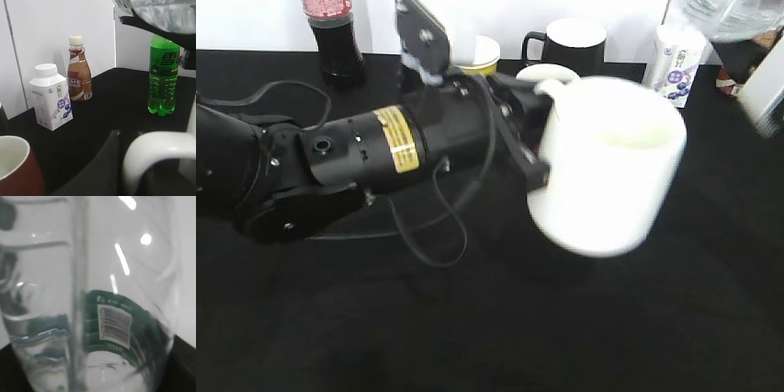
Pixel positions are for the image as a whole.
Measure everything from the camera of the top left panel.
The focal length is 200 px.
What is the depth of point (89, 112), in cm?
49.7
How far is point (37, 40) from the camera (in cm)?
46.0
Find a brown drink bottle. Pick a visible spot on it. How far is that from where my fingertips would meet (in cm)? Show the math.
Where the fingertips would meet: at (128, 150), depth ≈ 12.0 cm
Brown drink bottle: at (79, 69), depth ≈ 49.1 cm
Forward = object depth − fingertip depth = 49.1 − 12.0 = 37.1 cm
Right of the fingertips ≈ -11.1 cm
Down from the fingertips ≈ -8.8 cm
Straight-line distance = √(forward² + right² + down²) = √(37.1² + (-11.1)² + (-8.8)²) = 39.7 cm
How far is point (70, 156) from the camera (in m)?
0.351
